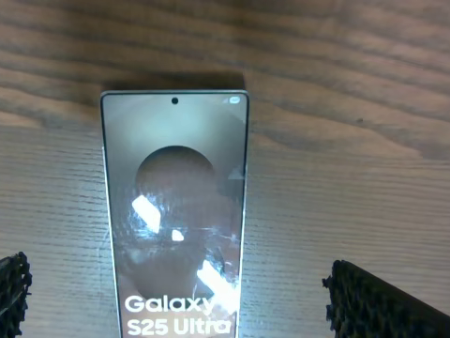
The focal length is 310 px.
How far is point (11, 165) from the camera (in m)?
0.17
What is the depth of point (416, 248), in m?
0.20
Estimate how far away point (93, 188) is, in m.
0.18
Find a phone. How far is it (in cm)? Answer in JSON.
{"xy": [175, 130], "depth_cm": 16.0}
